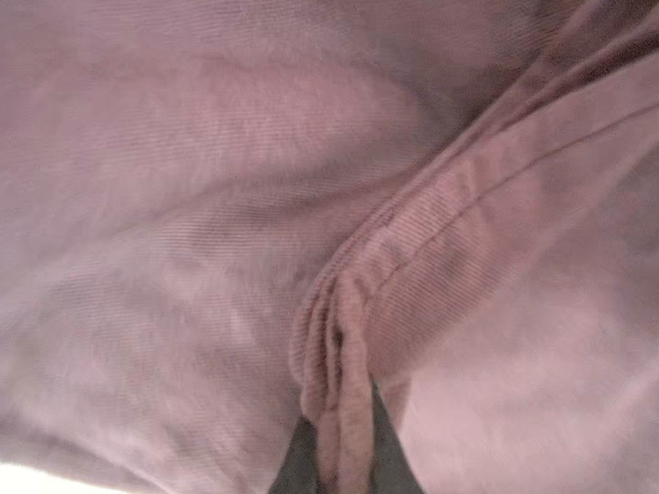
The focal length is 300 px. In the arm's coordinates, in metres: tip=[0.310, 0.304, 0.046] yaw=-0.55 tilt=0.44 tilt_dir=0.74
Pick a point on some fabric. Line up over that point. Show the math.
Fabric: pixel (260, 184)
Going straight down, the gripper lands at: (340, 402)
Gap right in the image ≈ -0.025 m
Gap up in the image ≈ 0.063 m
Image right, in the arm's axes = (cos(yaw), sin(yaw)) = (cos(-0.55), sin(-0.55)) = (0.853, -0.523)
Image up, in the arm's axes = (-sin(yaw), cos(yaw)) = (0.523, 0.853)
Move = gap right × image right + gap up × image up = -0.025 × (0.853, -0.523) + 0.063 × (0.523, 0.853) = (0.012, 0.067) m
Target = tip + move = (0.310, 0.304) + (0.012, 0.067) = (0.322, 0.371) m
Length of the move = √(0.012² + 0.067²) = 0.068 m
Lined up before moving (within 0.02 m)? 0.068 ≥ 0.02, so no
